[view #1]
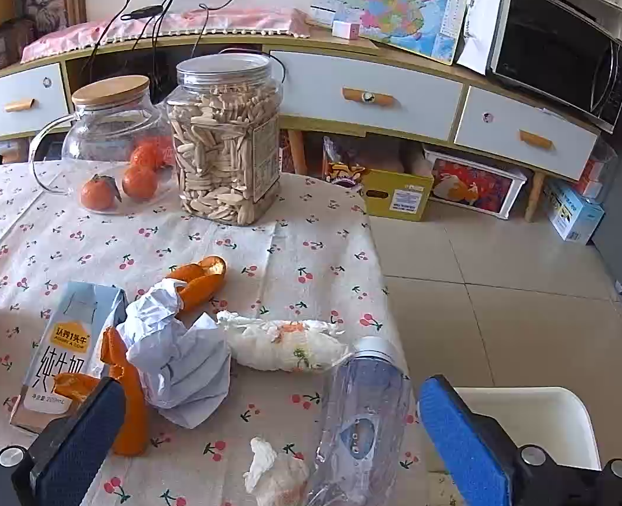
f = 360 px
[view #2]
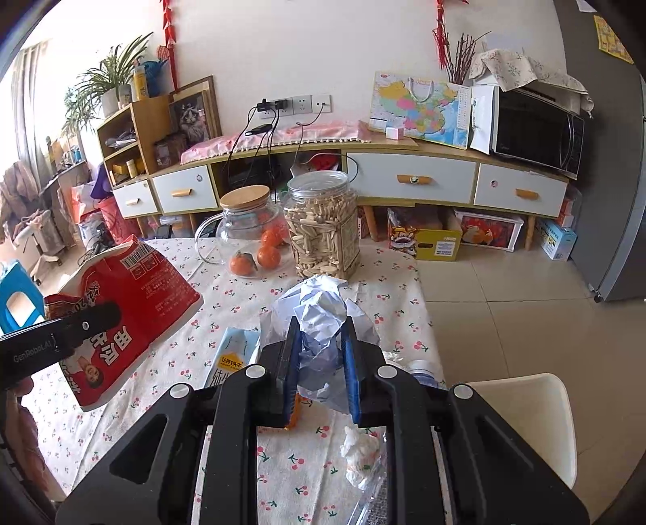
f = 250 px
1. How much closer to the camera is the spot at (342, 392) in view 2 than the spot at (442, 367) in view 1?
0.511 metres
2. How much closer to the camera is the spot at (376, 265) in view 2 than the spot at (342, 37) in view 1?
0.394 metres
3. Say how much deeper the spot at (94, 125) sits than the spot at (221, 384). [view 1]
0.093 metres
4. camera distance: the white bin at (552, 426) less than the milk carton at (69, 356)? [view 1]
no
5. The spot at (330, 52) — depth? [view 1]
0.742 metres
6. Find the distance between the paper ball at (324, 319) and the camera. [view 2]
0.111 metres
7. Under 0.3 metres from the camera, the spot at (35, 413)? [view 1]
yes
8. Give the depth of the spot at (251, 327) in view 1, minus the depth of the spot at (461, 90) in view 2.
-0.476 metres
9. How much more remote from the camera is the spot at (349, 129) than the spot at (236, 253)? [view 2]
0.407 metres
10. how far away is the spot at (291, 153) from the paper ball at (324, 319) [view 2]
0.976 metres
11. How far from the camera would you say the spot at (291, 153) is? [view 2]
0.952 metres
